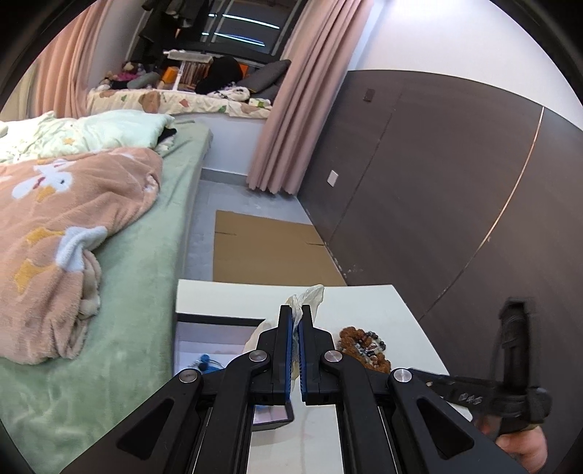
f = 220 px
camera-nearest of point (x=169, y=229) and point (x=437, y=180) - point (x=169, y=229)
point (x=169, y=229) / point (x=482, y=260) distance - 86 centimeters
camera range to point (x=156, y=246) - 34 centimeters
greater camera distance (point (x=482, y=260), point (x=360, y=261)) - point (x=360, y=261)
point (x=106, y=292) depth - 23 centimeters
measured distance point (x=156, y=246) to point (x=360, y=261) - 95 centimeters
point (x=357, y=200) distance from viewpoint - 116 centimeters
